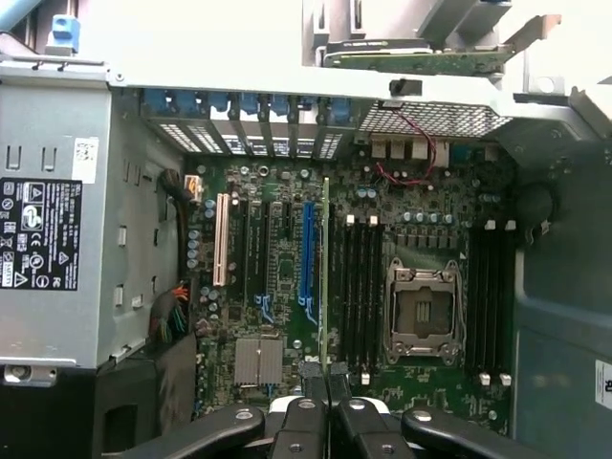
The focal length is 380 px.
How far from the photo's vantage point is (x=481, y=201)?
37.3 cm

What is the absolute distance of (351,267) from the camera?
1.195ft

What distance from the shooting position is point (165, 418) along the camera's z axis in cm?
26.2

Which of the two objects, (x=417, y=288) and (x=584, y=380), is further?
(x=417, y=288)

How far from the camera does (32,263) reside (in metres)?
0.215

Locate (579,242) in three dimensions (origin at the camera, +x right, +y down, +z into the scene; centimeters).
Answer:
(21.5, 0.7, 29.2)

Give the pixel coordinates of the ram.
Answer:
[326, 268]

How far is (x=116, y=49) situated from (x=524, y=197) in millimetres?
434

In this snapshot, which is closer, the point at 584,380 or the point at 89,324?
the point at 89,324

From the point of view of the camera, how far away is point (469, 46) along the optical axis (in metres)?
0.391

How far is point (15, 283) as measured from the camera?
0.703ft

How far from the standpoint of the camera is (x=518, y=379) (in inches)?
14.12

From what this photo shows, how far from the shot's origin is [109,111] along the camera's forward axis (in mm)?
219

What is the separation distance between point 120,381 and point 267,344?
0.152 m

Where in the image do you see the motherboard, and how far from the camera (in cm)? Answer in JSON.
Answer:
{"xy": [277, 206], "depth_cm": 36.6}

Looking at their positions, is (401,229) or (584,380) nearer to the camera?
(584,380)

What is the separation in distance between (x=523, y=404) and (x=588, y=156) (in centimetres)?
23.1

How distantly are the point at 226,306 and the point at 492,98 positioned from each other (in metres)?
0.278

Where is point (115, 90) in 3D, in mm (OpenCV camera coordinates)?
(-113, -86, 223)
